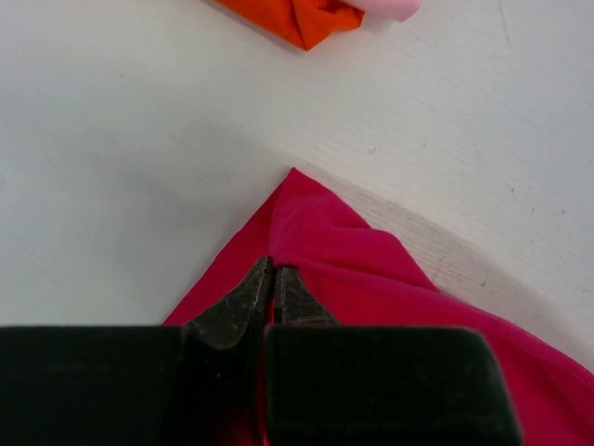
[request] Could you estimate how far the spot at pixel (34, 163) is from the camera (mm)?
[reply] 198 mm
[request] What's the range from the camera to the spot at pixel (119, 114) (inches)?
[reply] 7.8 in
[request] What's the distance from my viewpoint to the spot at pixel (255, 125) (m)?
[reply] 0.206 m
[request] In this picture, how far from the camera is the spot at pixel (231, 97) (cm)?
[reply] 20.3 cm
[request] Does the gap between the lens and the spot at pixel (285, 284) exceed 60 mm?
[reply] yep
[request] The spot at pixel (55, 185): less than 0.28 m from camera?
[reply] yep
